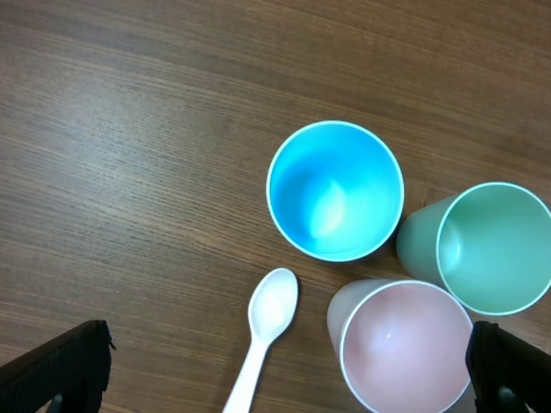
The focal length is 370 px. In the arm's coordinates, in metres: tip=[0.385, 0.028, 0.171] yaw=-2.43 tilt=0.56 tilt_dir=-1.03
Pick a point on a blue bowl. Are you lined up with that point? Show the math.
Blue bowl: at (334, 177)
Where the gripper would land: (264, 277)
Error right in the picture ~ 0.052 m
Error up in the picture ~ 0.074 m
Picture right, in the arm's axes = (cos(yaw), sin(yaw)) = (cos(-2.43), sin(-2.43)) = (-0.757, -0.653)
Picture up, in the arm's axes = (-sin(yaw), cos(yaw)) = (0.653, -0.757)
Move = error right * picture right + error up * picture up = 0.052 * (-0.757, -0.653) + 0.074 * (0.653, -0.757) = (0.009, -0.090) m
Goal = tip + move = (0.385, 0.028) + (0.009, -0.090) = (0.394, -0.062) m
Distance to move = sqrt(0.009**2 + (-0.090)**2) = 0.090 m
Lined up (within 0.02 m)? 0.090 >= 0.02, so no
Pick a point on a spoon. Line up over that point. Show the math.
Spoon: at (273, 299)
Where the gripper would land: (264, 277)
Error right in the picture ~ 0.008 m
Error up in the picture ~ -0.016 m
Picture right, in the arm's axes = (cos(yaw), sin(yaw)) = (cos(-2.43), sin(-2.43)) = (-0.757, -0.653)
Picture up, in the arm's axes = (-sin(yaw), cos(yaw)) = (0.653, -0.757)
Move = error right * picture right + error up * picture up = 0.008 * (-0.757, -0.653) + (-0.016) * (0.653, -0.757) = (-0.017, 0.007) m
Goal = tip + move = (0.385, 0.028) + (-0.017, 0.007) = (0.368, 0.035) m
Distance to move = sqrt((-0.017)**2 + 0.007**2) = 0.018 m
Lined up to begin with (within 0.02 m)? 0.018 < 0.02, so yes
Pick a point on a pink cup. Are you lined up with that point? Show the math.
Pink cup: at (378, 330)
Where the gripper would land: (264, 277)
Error right in the picture ~ 0.083 m
Error up in the picture ~ -0.037 m
Picture right, in the arm's axes = (cos(yaw), sin(yaw)) = (cos(-2.43), sin(-2.43)) = (-0.757, -0.653)
Picture up, in the arm's axes = (-sin(yaw), cos(yaw)) = (0.653, -0.757)
Move = error right * picture right + error up * picture up = 0.083 * (-0.757, -0.653) + (-0.037) * (0.653, -0.757) = (-0.087, -0.026) m
Goal = tip + move = (0.385, 0.028) + (-0.087, -0.026) = (0.298, 0.002) m
Distance to move = sqrt((-0.087)**2 + (-0.026)**2) = 0.091 m
Lined up (within 0.02 m)? 0.091 >= 0.02, so no
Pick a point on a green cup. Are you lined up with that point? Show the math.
Green cup: at (480, 240)
Where the gripper would land: (264, 277)
Error right in the picture ~ 0.159 m
Error up in the picture ~ 0.028 m
Picture right, in the arm's axes = (cos(yaw), sin(yaw)) = (cos(-2.43), sin(-2.43)) = (-0.757, -0.653)
Picture up, in the arm's axes = (-sin(yaw), cos(yaw)) = (0.653, -0.757)
Move = error right * picture right + error up * picture up = 0.159 * (-0.757, -0.653) + 0.028 * (0.653, -0.757) = (-0.102, -0.125) m
Goal = tip + move = (0.385, 0.028) + (-0.102, -0.125) = (0.283, -0.097) m
Distance to move = sqrt((-0.102)**2 + (-0.125)**2) = 0.161 m
Lined up (within 0.02 m)? 0.161 >= 0.02, so no
